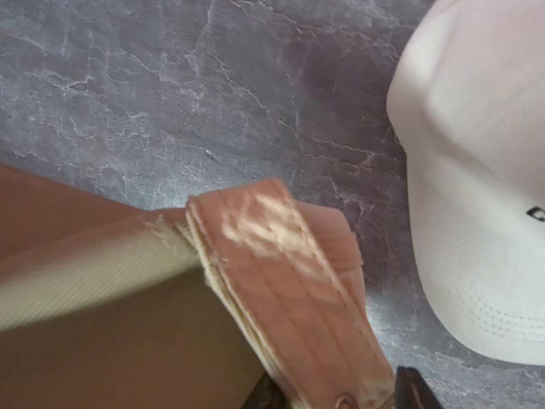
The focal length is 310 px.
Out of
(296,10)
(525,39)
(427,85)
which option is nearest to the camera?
(525,39)

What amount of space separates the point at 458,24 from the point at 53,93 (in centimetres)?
28.5

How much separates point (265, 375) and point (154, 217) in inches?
2.00

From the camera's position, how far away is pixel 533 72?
85mm

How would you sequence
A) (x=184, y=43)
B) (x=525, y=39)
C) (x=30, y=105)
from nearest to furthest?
(x=525, y=39) → (x=184, y=43) → (x=30, y=105)

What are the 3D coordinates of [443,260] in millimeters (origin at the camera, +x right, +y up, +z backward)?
(109, -34, -184)

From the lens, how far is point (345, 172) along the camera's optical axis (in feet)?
0.680

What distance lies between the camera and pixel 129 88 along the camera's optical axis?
25.3 cm

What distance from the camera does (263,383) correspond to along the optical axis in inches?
3.43

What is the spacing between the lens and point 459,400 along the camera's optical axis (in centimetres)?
20.7

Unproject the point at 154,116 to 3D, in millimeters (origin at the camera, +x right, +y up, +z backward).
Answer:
(-81, 59, -250)

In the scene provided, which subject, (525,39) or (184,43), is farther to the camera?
(184,43)

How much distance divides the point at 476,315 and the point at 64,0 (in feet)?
1.134

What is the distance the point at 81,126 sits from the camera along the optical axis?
274mm

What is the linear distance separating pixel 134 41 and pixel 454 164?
0.227 m

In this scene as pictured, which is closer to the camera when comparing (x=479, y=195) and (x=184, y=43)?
(x=479, y=195)

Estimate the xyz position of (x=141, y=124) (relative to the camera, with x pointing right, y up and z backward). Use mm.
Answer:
(-92, 54, -255)

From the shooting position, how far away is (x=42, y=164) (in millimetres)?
294

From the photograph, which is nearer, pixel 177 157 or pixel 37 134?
pixel 177 157

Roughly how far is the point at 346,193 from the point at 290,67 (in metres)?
0.085

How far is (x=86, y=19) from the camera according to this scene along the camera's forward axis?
0.835 feet

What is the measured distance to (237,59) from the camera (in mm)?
220

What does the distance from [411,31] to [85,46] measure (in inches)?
8.99
